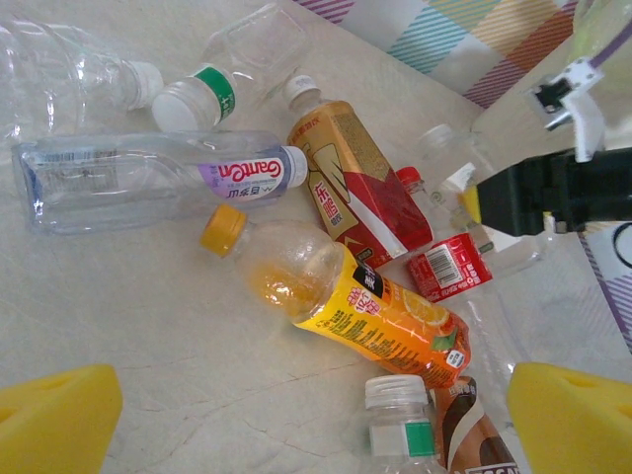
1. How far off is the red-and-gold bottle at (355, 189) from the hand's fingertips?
8.5 inches.
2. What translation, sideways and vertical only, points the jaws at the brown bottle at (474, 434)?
Right by 4.4 inches, down by 6.5 inches.
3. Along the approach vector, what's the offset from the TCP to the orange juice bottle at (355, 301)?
5.2 inches.
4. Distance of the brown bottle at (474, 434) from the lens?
10.4 inches.
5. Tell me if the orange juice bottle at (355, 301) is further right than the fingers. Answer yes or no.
Yes.
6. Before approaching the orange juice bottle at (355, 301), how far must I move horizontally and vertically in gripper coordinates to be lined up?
Right by 1.1 inches, down by 2.8 inches.
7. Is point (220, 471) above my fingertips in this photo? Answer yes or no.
No.
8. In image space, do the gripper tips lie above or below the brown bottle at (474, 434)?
Above.
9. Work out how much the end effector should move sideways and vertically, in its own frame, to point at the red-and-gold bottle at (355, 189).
Right by 1.3 inches, down by 0.9 inches.
